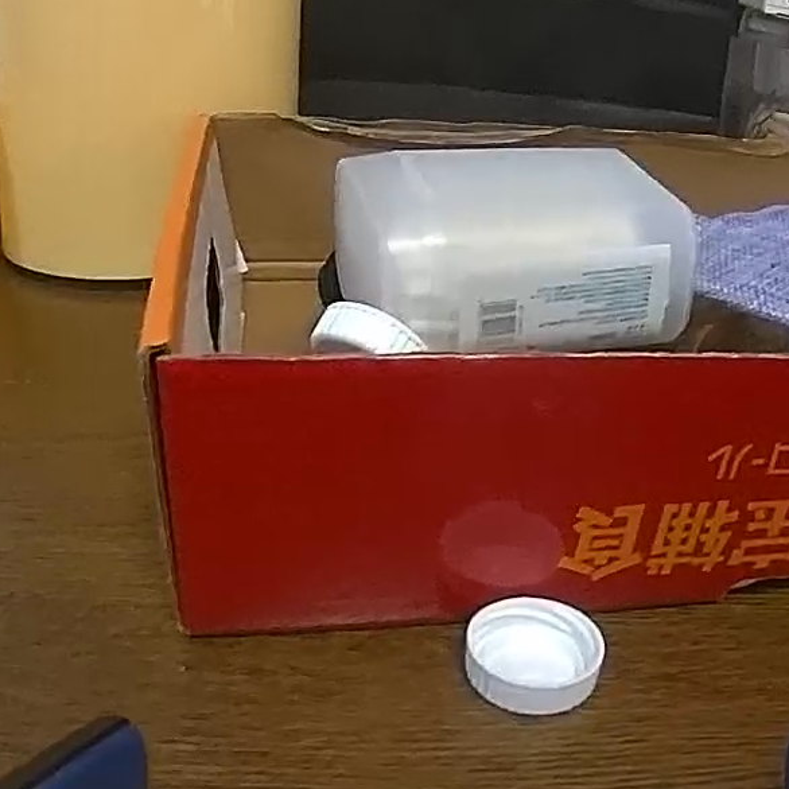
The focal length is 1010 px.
Camera distance of the white cap at (537, 656)? In m, please.
Answer: About 0.212 m.
Give me the width of the white cap at (537, 656), please. In m, please.
Answer: About 0.030 m.
